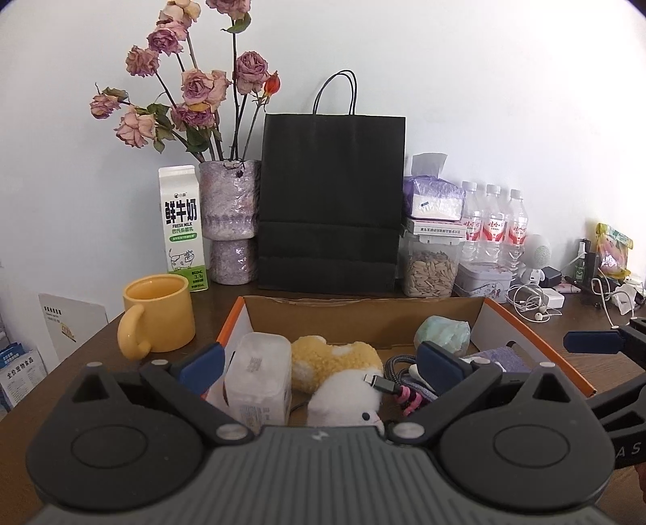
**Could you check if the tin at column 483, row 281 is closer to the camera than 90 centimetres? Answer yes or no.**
Yes.

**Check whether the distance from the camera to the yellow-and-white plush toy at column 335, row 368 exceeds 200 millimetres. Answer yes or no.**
Yes.

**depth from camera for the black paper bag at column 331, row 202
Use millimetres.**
515

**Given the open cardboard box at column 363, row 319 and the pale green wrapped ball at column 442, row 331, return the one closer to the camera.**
pale green wrapped ball

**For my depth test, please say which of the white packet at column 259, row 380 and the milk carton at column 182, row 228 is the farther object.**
milk carton

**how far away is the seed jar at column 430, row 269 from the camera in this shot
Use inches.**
20.6

